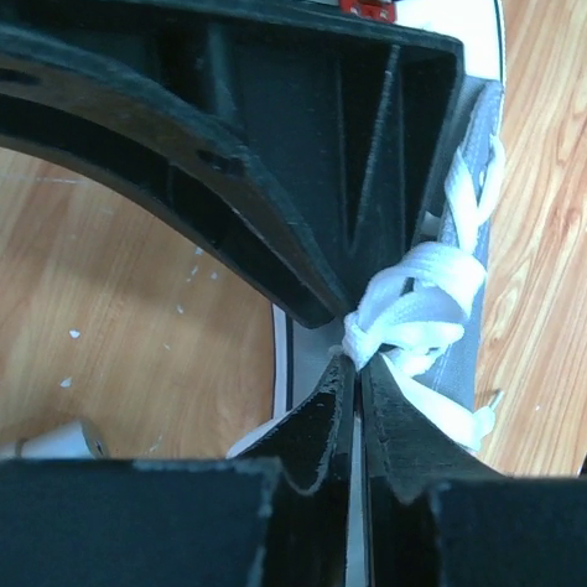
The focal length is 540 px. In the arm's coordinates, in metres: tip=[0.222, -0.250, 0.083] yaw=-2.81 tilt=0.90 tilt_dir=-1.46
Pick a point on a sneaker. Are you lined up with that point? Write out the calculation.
Sneaker: at (421, 318)
Where the gripper would land if lowered vertically: (308, 337)
Error right in the picture ≈ 0.010 m
Error up in the picture ≈ 0.013 m
Picture right, in the arm's axes = (cos(yaw), sin(yaw)) = (cos(-2.81), sin(-2.81)) = (-0.946, -0.326)
Picture up, in the arm's axes = (-sin(yaw), cos(yaw)) = (0.326, -0.946)
Move = error right × picture right + error up × picture up = 0.010 × (-0.946, -0.326) + 0.013 × (0.326, -0.946) = (-0.005, -0.016) m
Goal = tip + move = (0.222, -0.250) + (-0.005, -0.016) = (0.217, -0.266) m
Length of the move = √((-0.005)² + (-0.016)²) = 0.017 m
Lined up (within 0.02 m)? 0.017 < 0.02, so yes
